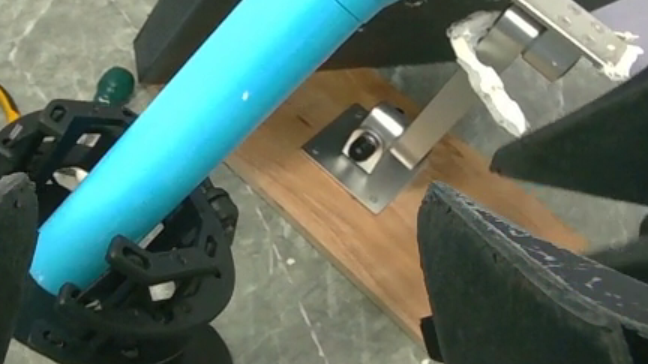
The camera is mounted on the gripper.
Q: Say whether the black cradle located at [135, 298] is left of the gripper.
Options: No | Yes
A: Yes
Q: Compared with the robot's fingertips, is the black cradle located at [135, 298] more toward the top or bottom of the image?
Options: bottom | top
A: bottom
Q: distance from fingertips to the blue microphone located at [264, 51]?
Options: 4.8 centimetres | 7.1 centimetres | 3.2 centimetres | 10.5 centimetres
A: 7.1 centimetres
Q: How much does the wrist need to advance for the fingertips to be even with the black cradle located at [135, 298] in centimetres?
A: 1.3 centimetres
